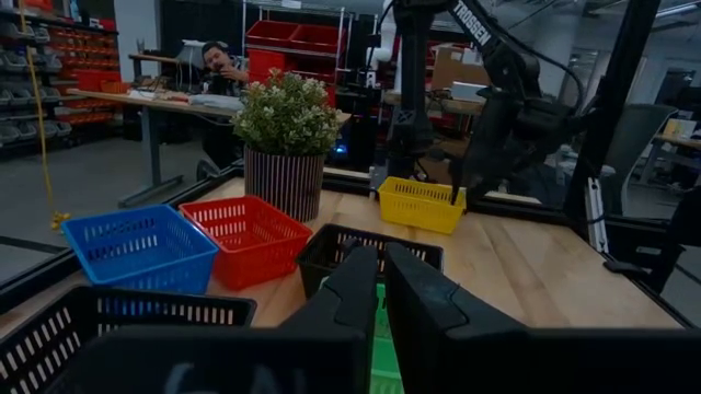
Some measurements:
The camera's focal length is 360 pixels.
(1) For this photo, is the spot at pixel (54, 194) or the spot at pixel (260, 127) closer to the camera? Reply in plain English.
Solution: Going with the spot at pixel (260, 127).
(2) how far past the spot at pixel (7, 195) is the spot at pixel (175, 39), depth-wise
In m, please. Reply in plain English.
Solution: The spot at pixel (175, 39) is farther by 1.29 meters.
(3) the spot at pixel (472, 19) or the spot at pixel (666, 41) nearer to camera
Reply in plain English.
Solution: The spot at pixel (472, 19) is in front.
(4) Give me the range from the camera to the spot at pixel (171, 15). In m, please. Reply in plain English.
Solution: Its depth is about 4.16 meters.
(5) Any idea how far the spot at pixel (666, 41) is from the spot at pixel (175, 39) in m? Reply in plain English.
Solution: Close to 5.72 meters.
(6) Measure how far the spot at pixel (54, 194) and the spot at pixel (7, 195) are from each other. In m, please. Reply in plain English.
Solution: I'd say 0.31 meters.
